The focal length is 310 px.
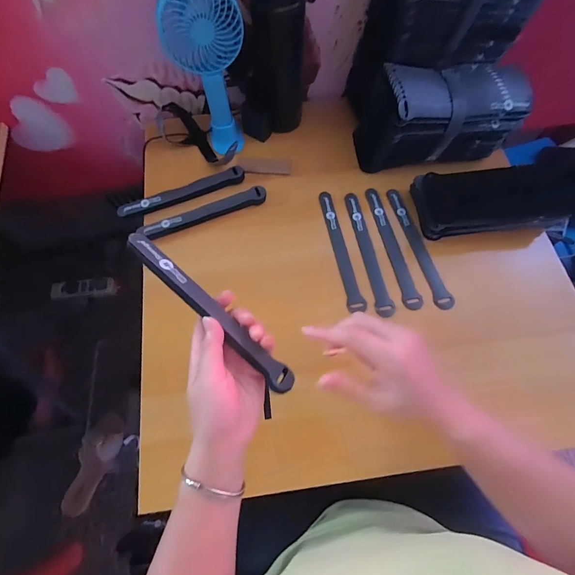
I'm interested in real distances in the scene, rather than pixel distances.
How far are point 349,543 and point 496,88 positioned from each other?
0.601m

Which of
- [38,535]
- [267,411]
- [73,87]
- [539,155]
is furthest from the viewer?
[38,535]

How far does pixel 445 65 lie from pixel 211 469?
62.5 cm

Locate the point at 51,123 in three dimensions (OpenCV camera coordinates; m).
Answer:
(-0.441, -0.306, 0.570)

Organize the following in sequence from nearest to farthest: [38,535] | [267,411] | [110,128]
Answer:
[267,411]
[110,128]
[38,535]

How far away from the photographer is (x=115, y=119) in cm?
57.6

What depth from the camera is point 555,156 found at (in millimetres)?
634

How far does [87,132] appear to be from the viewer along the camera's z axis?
59.8 cm

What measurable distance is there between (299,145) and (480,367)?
53.1 centimetres

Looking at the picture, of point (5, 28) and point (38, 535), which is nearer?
point (5, 28)

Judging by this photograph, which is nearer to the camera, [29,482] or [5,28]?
[5,28]

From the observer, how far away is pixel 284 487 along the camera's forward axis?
0.362 meters

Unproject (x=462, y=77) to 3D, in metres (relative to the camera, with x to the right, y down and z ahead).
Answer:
(0.256, -0.310, 0.468)

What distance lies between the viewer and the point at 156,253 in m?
0.292

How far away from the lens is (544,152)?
0.657 metres

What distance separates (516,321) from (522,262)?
0.335ft

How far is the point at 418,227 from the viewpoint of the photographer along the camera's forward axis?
19.03 inches

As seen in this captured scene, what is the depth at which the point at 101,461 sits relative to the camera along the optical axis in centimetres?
82.1

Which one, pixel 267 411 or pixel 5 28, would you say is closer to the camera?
pixel 267 411

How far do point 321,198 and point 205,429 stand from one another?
0.376 m

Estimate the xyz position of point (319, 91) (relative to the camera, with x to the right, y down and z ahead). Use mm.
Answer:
(60, -375, 600)

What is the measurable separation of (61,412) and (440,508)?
90.6 cm

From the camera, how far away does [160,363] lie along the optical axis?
0.426 meters
